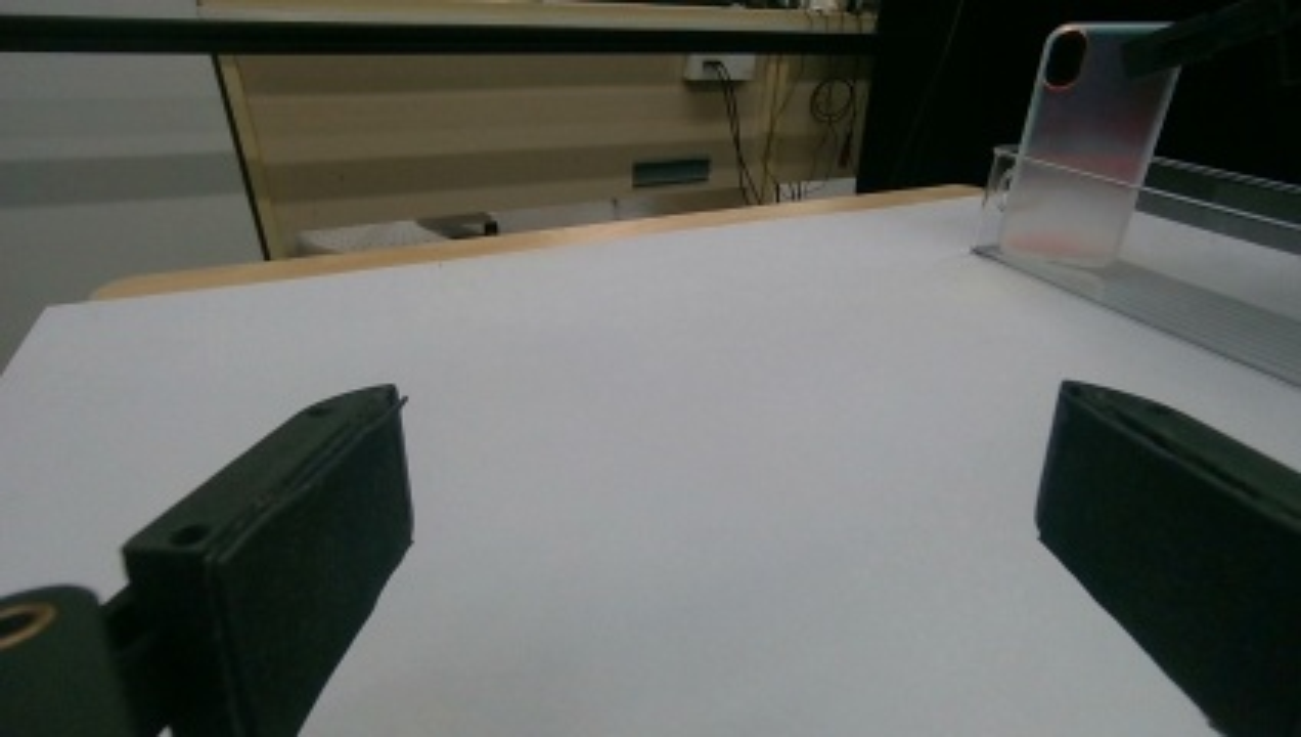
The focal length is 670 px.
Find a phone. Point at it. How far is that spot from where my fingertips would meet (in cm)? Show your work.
Where the fingertips would meet: pixel (707, 412), depth ~ 11.4 cm
Phone: pixel (1096, 115), depth ~ 41.7 cm
Forward = object depth - fingertip depth = 41.7 - 11.4 = 30.3 cm
Right of the fingertips ~ 27.2 cm
Down from the fingertips ~ -16.8 cm
Total distance = sqrt(forward**2 + right**2 + down**2) = sqrt(30.3**2 + 27.2**2 + (-16.8)**2) = 44.0 cm
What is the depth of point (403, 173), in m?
1.353
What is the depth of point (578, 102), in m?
1.436
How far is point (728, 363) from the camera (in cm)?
32.4
